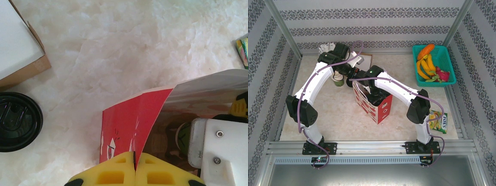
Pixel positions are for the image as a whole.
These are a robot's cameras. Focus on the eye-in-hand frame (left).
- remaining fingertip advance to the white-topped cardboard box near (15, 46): 19.5 cm
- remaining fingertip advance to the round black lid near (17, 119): 15.2 cm
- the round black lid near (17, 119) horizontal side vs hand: left
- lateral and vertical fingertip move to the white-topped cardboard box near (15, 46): 18.5 cm left and 3.3 cm up
